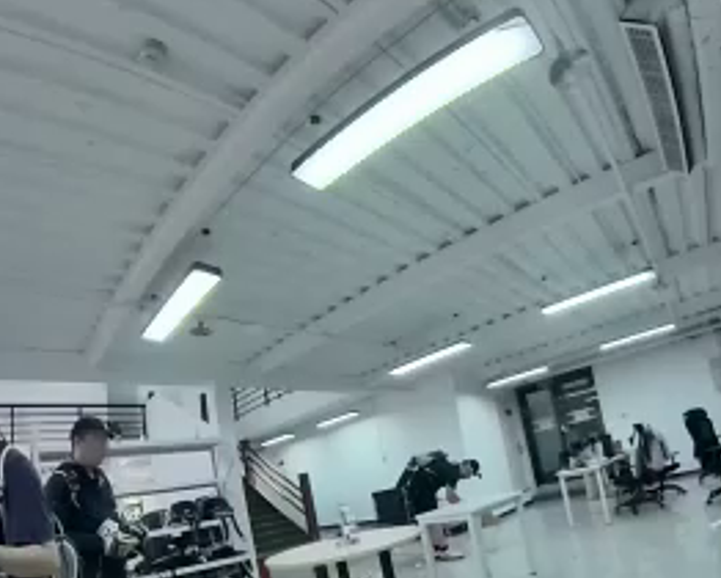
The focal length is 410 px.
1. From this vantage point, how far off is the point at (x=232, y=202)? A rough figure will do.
Its depth is about 2.8 m.
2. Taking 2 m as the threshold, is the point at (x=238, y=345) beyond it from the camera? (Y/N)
Y
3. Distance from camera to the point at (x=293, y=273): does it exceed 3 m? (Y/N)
Y
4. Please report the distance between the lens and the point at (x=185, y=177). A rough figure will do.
The point at (x=185, y=177) sits about 2.5 m away.
